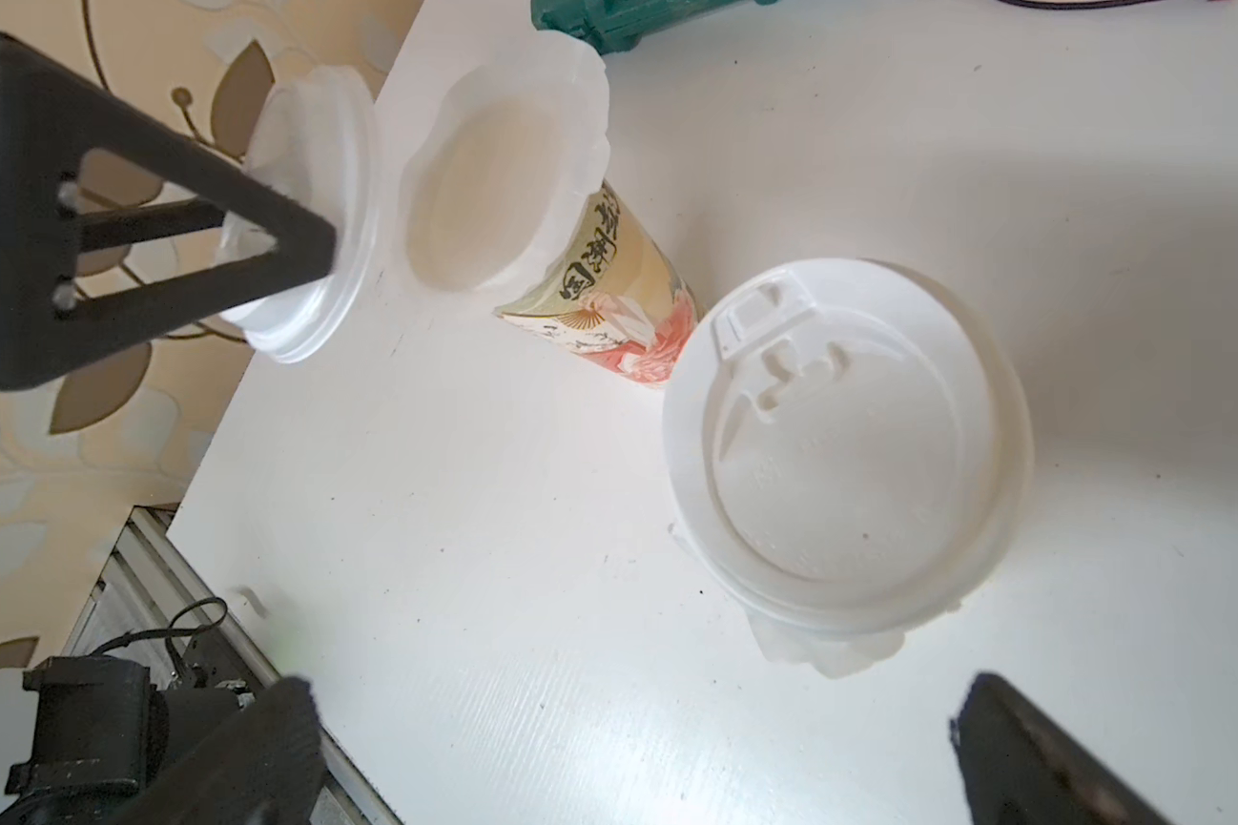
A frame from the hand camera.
A gripper closing on the lid at 843,407 needs an opening of about 8.2cm.
